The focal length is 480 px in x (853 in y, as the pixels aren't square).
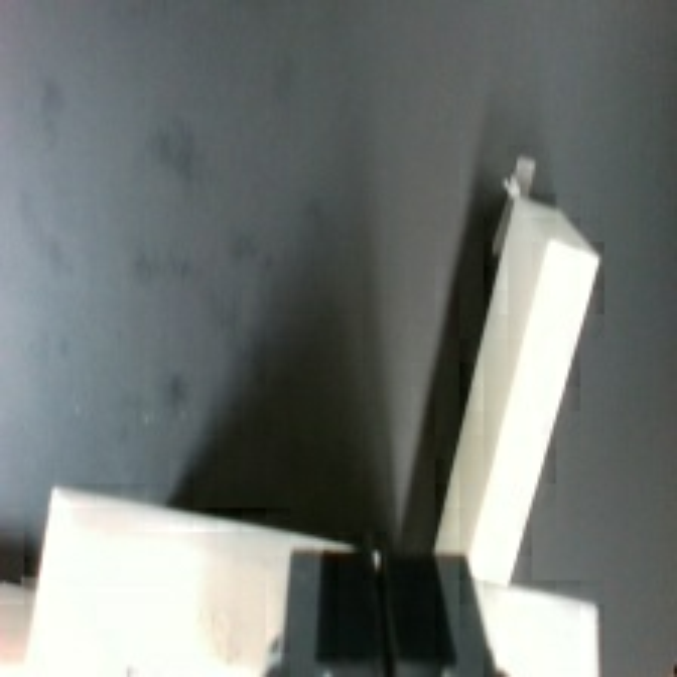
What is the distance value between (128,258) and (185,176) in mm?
30

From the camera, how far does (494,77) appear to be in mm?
183

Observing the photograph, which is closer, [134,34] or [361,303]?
[134,34]

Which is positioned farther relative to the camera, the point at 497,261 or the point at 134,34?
the point at 497,261

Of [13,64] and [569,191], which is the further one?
[569,191]

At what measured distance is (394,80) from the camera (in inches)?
7.10

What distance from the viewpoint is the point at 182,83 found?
0.174 metres

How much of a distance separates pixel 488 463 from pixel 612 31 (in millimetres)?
106

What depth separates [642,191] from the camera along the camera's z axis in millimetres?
201

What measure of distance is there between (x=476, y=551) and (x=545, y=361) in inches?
2.19

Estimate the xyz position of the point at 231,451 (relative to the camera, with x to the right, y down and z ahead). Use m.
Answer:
(-0.050, 0.030, 0.215)

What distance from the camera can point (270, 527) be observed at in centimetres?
22.7

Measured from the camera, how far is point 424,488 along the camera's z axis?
0.229m

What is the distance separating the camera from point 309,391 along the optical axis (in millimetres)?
210

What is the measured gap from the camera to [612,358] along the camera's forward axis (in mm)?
221

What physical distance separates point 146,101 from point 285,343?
0.074 meters

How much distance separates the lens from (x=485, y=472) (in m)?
0.199

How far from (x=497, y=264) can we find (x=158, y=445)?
0.153 metres

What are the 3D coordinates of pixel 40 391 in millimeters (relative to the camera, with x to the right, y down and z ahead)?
(-126, 14, 199)

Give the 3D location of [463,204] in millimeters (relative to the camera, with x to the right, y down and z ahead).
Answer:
(49, -30, 195)

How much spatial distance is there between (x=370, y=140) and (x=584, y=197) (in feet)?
0.301
